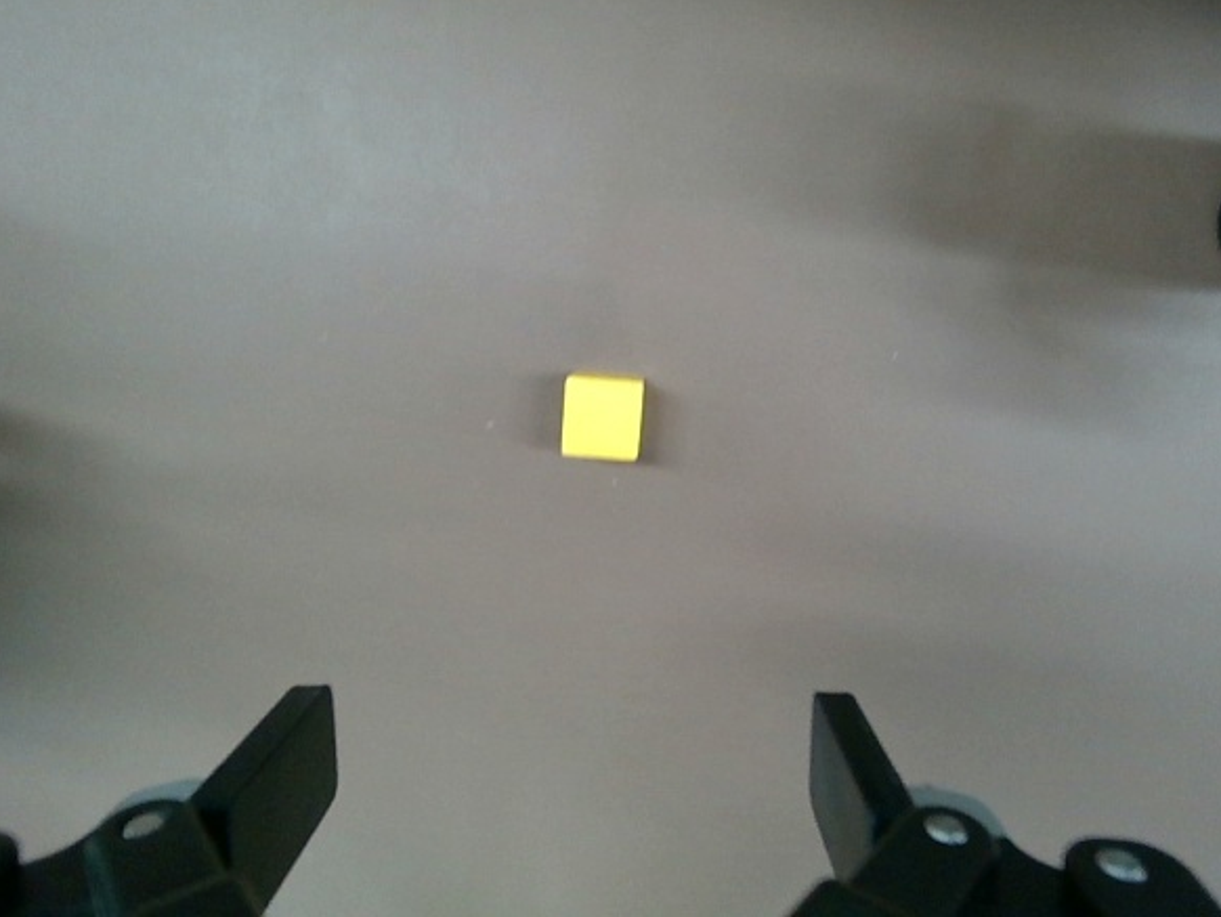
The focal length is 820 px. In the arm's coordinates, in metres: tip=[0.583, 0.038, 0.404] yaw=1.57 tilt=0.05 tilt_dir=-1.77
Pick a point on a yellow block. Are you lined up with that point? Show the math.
Yellow block: pixel (603, 403)
Going straight down, the gripper lands at: (637, 449)
Gap right in the picture ≈ -0.022 m
Gap up in the picture ≈ 0.030 m
Picture right, in the arm's axes = (cos(yaw), sin(yaw)) = (cos(1.57), sin(1.57)) = (0.001, 1.000)
Picture up, in the arm's axes = (-sin(yaw), cos(yaw)) = (-1.000, 0.001)
Move = gap right × picture right + gap up × picture up = -0.022 × (0.001, 1.000) + 0.030 × (-1.000, 0.001) = (-0.030, -0.022) m
Goal = tip + move = (0.583, 0.038) + (-0.030, -0.022) = (0.553, 0.016) m
Length of the move = √((-0.030)² + (-0.022)²) = 0.037 m
Lined up (within 0.02 m)? 0.037 ≥ 0.02, so no
